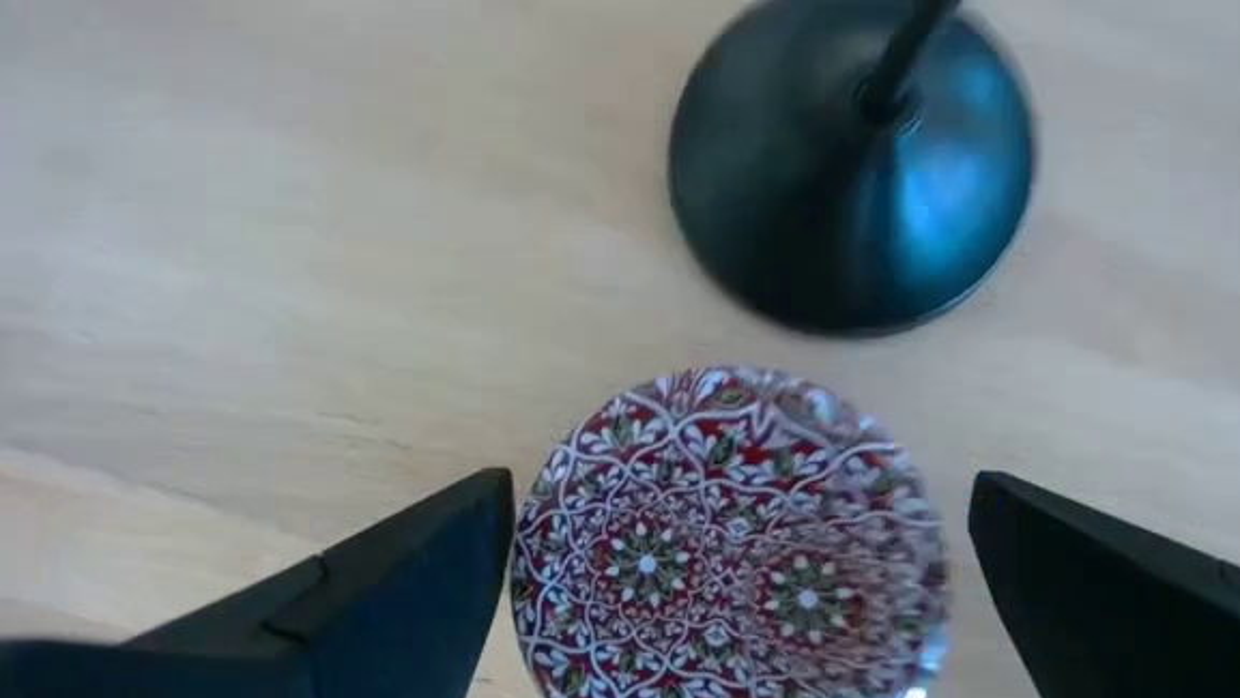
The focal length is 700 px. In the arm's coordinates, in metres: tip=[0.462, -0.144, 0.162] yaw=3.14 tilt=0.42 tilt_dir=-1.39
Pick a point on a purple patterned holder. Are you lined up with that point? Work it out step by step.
Purple patterned holder: pixel (731, 580)
Where the gripper would land: (752, 504)
Offset right in the picture ≈ -0.003 m
Offset up in the picture ≈ -0.010 m
Picture right, in the arm's axes = (cos(yaw), sin(yaw)) = (cos(3.14), sin(3.14)) = (-1.000, 0.002)
Picture up, in the arm's axes = (-sin(yaw), cos(yaw)) = (-0.002, -1.000)
Move = offset right · picture right + offset up · picture up = -0.003 · (-1.000, 0.002) + (-0.010) · (-0.002, -1.000) = (0.003, 0.010) m
Goal = tip + move = (0.462, -0.144) + (0.003, 0.010) = (0.465, -0.134) m
Length of the move = √(0.003² + 0.010²) = 0.010 m
Lined up (within 0.02 m)? 0.010 < 0.02, so yes
